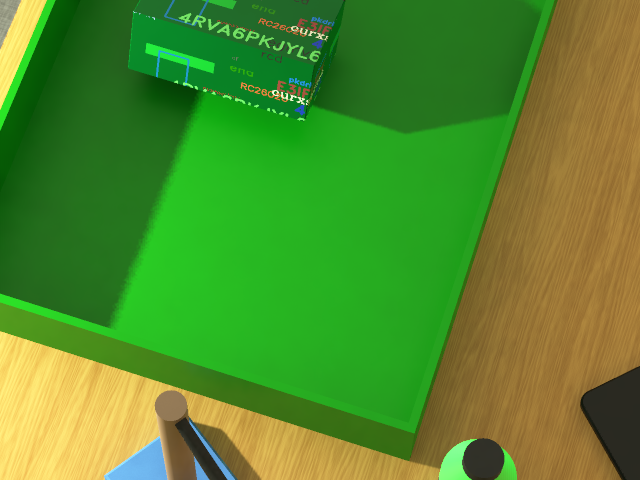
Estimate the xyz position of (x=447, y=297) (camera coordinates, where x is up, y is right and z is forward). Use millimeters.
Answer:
(-47, 105, 1773)

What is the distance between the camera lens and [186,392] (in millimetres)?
1742

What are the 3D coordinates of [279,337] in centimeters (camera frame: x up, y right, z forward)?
(-7.9, -3.3, 175.7)

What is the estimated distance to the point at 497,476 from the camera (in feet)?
5.153

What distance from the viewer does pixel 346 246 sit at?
178.9 cm

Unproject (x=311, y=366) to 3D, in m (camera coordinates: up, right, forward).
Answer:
(-0.102, -0.007, 1.748)

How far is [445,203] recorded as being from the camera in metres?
1.805

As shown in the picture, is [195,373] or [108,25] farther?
[108,25]

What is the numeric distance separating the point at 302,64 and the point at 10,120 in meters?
0.244

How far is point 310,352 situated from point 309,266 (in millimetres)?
75

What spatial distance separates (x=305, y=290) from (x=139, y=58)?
0.238m

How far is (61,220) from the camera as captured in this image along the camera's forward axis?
1.793 metres

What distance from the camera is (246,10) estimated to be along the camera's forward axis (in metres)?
1.783

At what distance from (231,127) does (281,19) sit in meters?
0.108

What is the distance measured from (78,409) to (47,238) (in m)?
0.150

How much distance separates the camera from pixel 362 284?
1.776 metres

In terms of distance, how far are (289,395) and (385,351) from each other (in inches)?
4.72

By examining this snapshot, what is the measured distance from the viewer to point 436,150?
1823mm

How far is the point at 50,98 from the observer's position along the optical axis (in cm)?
183.6

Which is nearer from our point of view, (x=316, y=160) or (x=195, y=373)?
(x=195, y=373)
